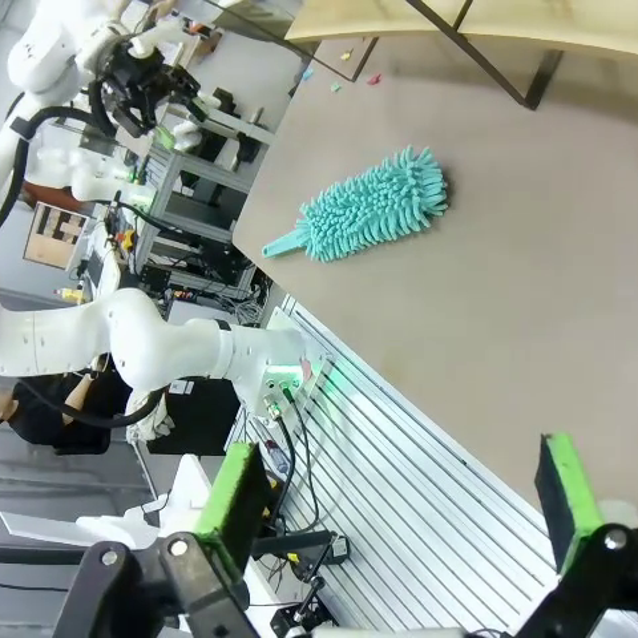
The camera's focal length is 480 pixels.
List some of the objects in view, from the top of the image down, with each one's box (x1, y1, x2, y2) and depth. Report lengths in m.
1. wooden shelf: [287, 0, 464, 43]; 0.626 m
2. teal microfiber duster: [263, 146, 447, 262]; 0.631 m

